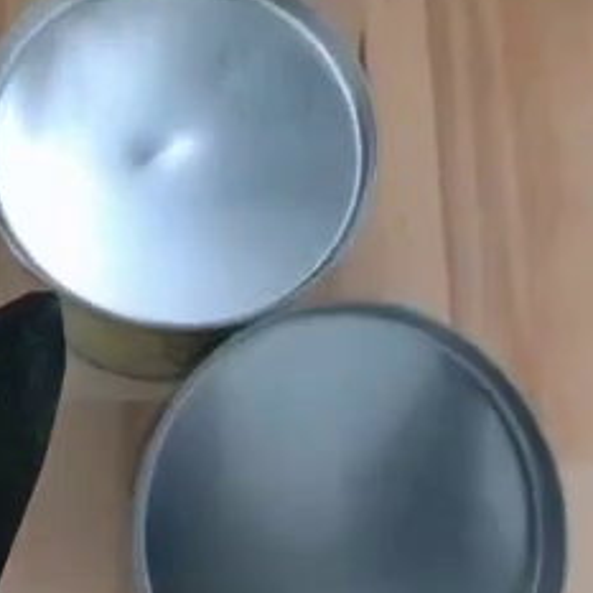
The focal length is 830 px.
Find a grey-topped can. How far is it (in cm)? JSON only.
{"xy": [349, 510], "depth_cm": 13.0}
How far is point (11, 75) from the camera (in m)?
0.139
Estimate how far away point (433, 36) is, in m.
0.271
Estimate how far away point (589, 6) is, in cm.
28.6
